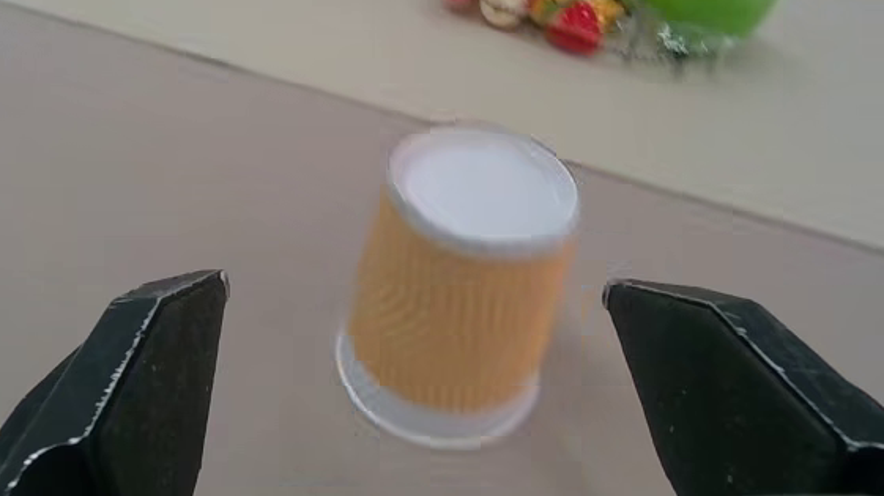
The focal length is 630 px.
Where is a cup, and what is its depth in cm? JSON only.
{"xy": [445, 337], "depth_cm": 17.7}
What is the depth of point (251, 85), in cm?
35.5
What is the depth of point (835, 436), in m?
0.06
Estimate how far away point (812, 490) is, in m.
0.06
